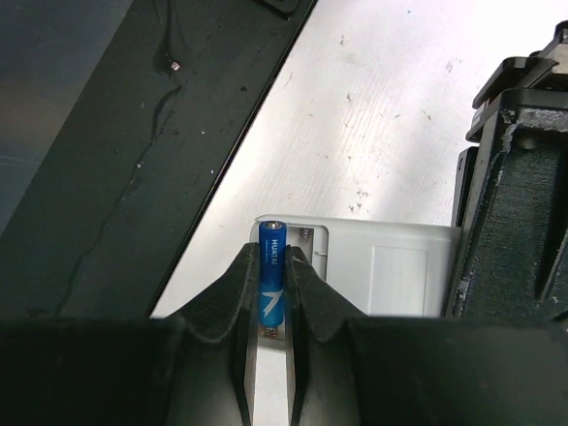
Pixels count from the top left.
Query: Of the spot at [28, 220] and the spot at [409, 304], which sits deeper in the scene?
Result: spot at [28, 220]
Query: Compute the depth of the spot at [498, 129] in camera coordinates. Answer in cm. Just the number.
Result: 10.2
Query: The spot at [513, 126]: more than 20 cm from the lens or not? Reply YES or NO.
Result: NO
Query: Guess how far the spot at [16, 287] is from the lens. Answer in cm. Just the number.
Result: 30.8
